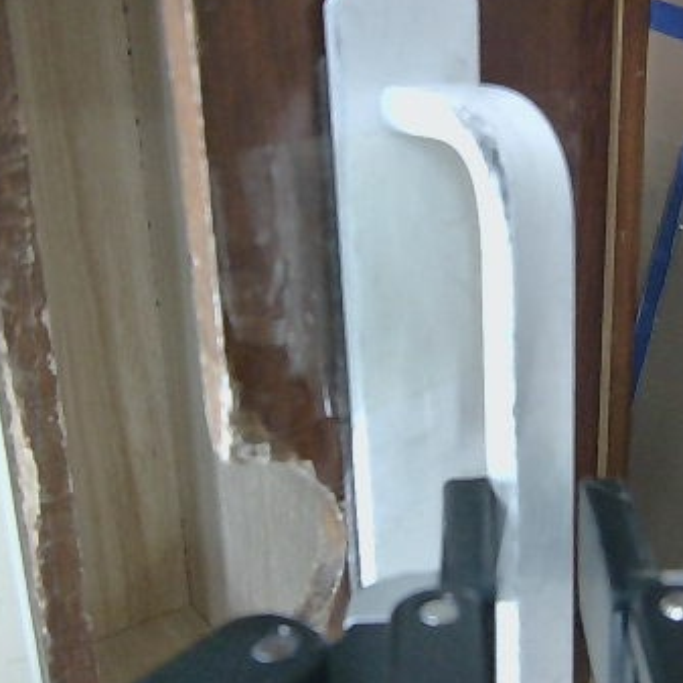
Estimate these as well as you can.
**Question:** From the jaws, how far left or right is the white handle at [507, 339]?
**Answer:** 0.6 centimetres to the left

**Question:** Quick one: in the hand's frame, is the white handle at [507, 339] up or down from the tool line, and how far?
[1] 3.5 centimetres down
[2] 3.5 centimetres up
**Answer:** 2

